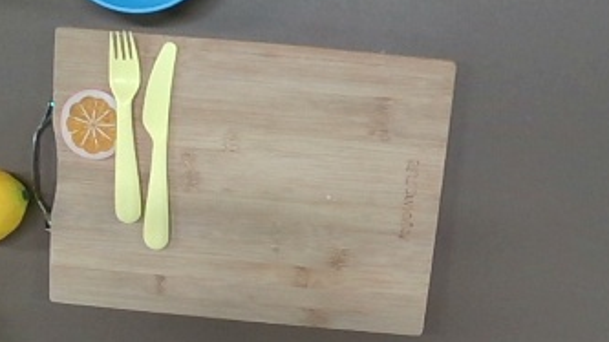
Operator: Does the orange located at <88, 112> fit in 10 centimeters of space side to side? Yes or no?
Robot: Yes.
Operator: Q: distance between the orange located at <88, 112> and the cutting board located at <304, 149>?
Robot: About 18.1 centimeters.
